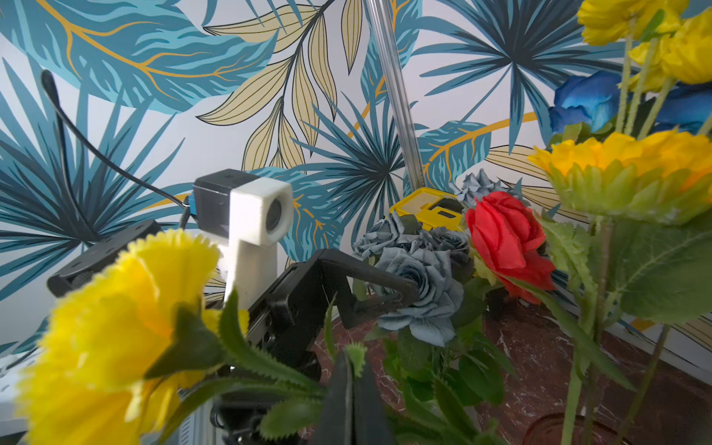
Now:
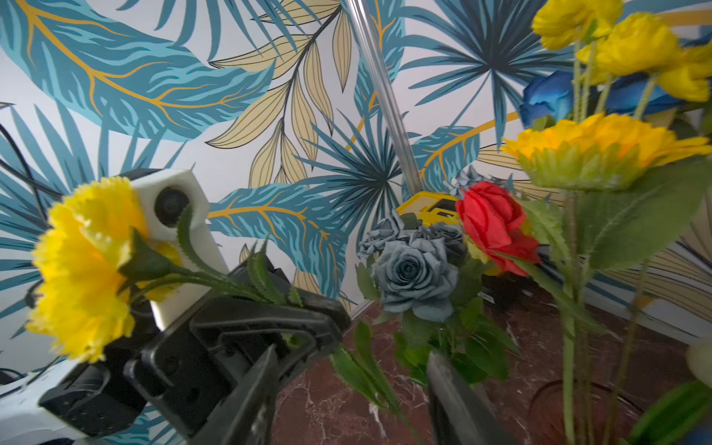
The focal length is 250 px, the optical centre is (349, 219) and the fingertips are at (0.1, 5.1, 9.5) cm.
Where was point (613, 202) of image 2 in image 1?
[659, 236]
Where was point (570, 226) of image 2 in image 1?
[602, 258]
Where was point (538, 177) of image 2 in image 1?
[572, 199]
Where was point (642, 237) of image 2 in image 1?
[696, 286]
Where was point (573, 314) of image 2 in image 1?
[591, 357]
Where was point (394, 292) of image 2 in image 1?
[391, 307]
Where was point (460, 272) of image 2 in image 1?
[464, 291]
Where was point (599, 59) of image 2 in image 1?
[665, 60]
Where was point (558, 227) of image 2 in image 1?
[583, 255]
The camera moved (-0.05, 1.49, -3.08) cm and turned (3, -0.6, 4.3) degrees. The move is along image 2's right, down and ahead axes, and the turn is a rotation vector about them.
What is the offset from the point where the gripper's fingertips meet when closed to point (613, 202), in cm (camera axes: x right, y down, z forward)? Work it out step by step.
In image 1: (659, 236)
Lens distortion: small
Corrected for the turn = (659, 236) rotated by (-3, 0.6, -4.3) degrees = (667, 226)
Parallax in x = 667 - 613 = 54 px
Pixels from centre = 667 - 349 = 318 px
Depth = (focal length * move right - pixels from centre * move ahead) / parallax = (250 * (-0.05) - 318 * (-3.08)) / 54 = (-12.5 - (-979.44)) / 54 = 966.94 / 54 = 17.9 cm
Right of the camera ≈ 19.0 cm
Down from the camera ≈ -1.1 cm
From the fingertips = (right, down, depth) - fingertips = (19.0, -1.1, 17.9) - (0.1, 5.1, 9.5) = (18.9, -6.2, 8.4) cm
Between the fingers? no
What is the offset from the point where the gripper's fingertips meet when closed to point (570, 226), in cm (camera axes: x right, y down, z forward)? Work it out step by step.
In image 1: (602, 258)
Lens distortion: small
Corrected for the turn = (602, 258) rotated by (-3, 0.6, -4.3) degrees = (612, 252)
Parallax in x = 612 - 570 = 42 px
Pixels from centre = 612 - 349 = 263 px
Depth = (focal length * move right - pixels from centre * move ahead) / parallax = (250 * (-0.05) - 263 * (-3.08)) / 42 = (-12.5 - (-810.04)) / 42 = 797.54 / 42 = 19.0 cm
Right of the camera = (x - centre x) * depth / focal length = (570 - 349) * 19.0 / 250 = 16.8 cm
Down from the camera = (y - centre y) * depth / focal length = (226 - 219) * 19.0 / 250 = 0.5 cm
From the fingertips = (right, down, depth) - fingertips = (16.8, 0.5, 19.0) - (0.1, 5.1, 9.5) = (16.7, -4.6, 9.5) cm
Between the fingers? no
